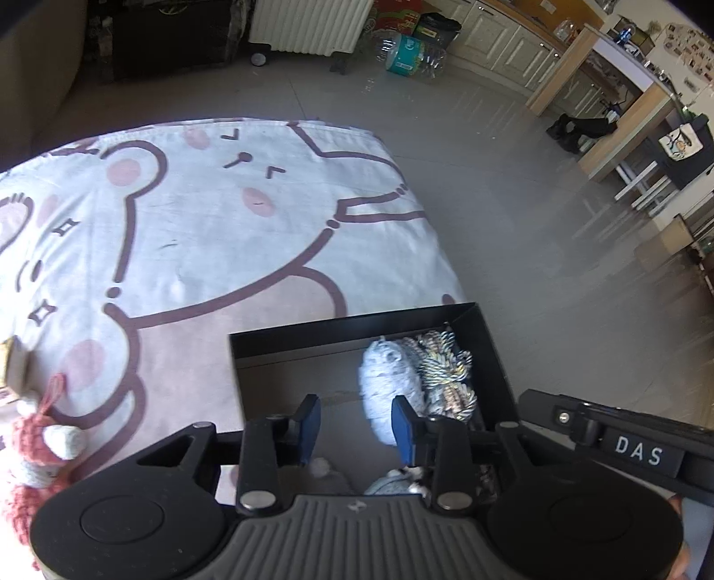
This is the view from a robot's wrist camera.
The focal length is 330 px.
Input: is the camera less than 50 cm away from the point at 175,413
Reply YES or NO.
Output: YES
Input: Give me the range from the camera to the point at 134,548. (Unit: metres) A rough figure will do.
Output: 0.04 m
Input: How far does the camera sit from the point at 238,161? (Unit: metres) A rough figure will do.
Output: 0.34 m
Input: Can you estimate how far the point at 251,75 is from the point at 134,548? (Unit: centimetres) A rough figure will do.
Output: 107 cm
